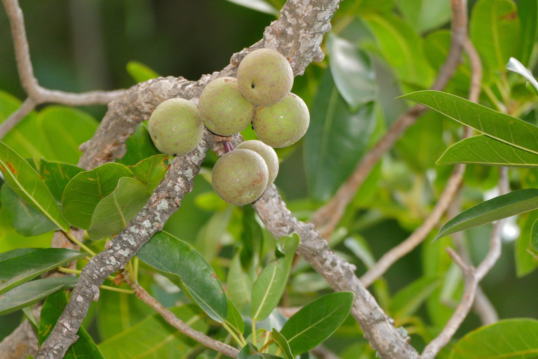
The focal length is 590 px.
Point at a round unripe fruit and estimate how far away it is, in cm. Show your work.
Pixel: (225, 107)
Endpoints: (212, 81), (236, 132)
Span in the image = sqrt((236 - 212)**2 + (132 - 81)**2) = 56 px
Actual span ~ 1.8 cm
Depth = focal length * actual span / span in the image = 590 * 1.8 / 56 = 19.0 cm
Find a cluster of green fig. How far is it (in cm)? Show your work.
Pixel: (232, 118)
Endpoints: (171, 155), (292, 84)
Span in the image = sqrt((292 - 171)**2 + (155 - 84)**2) = 140 px
Actual span ~ 4.5 cm
Depth = focal length * actual span / span in the image = 590 * 4.5 / 140 = 19.0 cm
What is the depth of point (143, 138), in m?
0.243
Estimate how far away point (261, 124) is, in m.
0.195
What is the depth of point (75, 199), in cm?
20.9
